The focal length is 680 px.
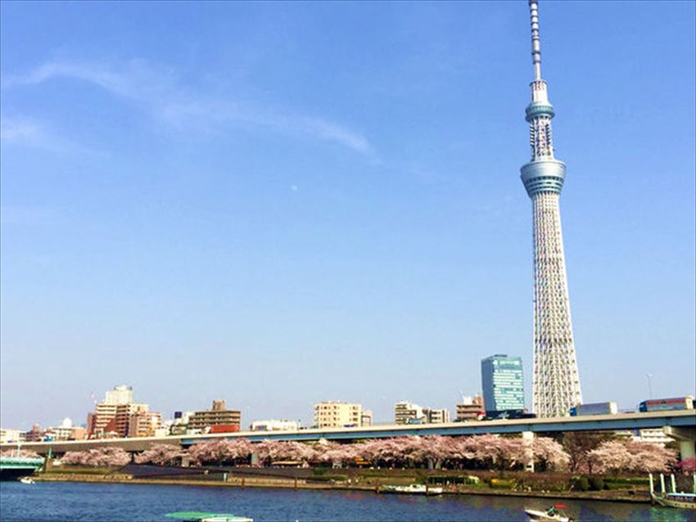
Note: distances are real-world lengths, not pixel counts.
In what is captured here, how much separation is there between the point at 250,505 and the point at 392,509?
17.0 m

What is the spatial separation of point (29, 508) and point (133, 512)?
15962mm

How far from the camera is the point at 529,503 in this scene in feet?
243

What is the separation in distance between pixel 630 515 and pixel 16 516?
2346 inches

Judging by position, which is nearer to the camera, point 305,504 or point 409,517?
point 409,517

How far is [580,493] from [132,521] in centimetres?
4926

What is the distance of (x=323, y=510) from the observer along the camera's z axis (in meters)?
70.0

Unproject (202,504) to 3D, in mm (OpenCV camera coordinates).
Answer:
(-16648, 27903, 78188)

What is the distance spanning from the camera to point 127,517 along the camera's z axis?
66125 millimetres

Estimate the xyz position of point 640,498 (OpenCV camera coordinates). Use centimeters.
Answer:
(3157, 2566, 7362)

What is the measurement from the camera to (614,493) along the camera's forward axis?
251ft

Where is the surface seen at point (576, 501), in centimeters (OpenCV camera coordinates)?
(2554, 2691, 7644)

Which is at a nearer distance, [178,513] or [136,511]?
[178,513]

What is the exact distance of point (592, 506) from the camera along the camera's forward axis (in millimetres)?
70812

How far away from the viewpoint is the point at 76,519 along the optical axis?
65.4 m

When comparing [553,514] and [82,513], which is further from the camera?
[82,513]

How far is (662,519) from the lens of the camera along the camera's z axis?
58.2 m

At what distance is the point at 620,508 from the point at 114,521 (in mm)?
49164

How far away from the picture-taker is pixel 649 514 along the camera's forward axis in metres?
63.1

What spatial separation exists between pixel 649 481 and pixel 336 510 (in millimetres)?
35530

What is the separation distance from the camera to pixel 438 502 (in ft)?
253
